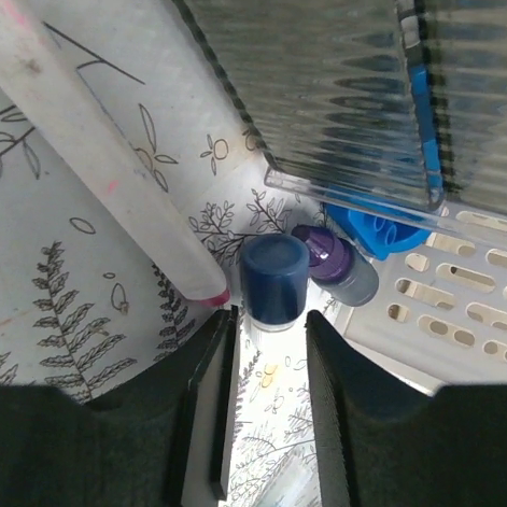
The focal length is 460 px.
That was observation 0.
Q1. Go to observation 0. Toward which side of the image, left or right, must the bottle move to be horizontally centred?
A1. Left.

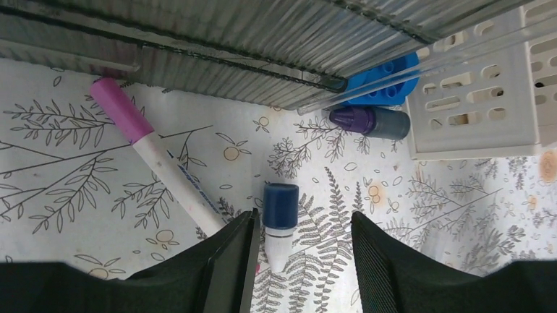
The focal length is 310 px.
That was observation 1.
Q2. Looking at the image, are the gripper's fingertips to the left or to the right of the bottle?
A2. Left.

